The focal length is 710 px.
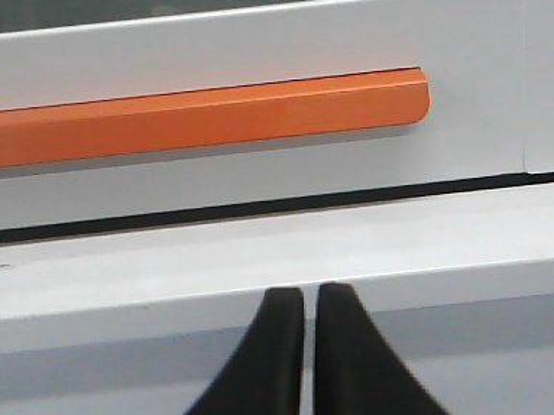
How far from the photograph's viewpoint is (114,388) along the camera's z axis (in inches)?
14.37

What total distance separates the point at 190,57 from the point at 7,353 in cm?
18.1

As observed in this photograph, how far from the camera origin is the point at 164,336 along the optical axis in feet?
1.248

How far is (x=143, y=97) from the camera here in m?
0.386

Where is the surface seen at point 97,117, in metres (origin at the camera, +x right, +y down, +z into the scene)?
(-0.092, -0.046, 0.371)

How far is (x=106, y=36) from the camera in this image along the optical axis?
0.371m

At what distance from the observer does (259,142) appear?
399 millimetres

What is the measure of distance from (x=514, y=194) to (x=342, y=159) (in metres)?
0.103

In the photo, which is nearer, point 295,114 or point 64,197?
point 295,114

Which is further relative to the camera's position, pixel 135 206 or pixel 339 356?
pixel 135 206

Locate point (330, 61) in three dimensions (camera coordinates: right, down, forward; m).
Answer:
(0.029, -0.078, 0.379)

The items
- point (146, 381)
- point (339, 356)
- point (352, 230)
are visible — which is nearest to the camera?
point (339, 356)

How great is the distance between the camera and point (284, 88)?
1.239 ft

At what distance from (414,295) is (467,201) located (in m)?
0.074

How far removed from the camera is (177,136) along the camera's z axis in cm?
37.5

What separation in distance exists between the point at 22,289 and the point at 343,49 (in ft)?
0.701

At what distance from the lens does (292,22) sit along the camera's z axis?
1.209ft

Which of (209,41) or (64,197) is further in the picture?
(64,197)

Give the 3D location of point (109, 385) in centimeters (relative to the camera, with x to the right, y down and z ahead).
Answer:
(-8.2, 8.7, 36.5)

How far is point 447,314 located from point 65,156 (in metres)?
0.213

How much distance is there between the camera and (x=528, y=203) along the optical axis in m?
0.406

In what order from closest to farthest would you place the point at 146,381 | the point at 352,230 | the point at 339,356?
the point at 339,356, the point at 146,381, the point at 352,230

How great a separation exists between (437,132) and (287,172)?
8.8 centimetres
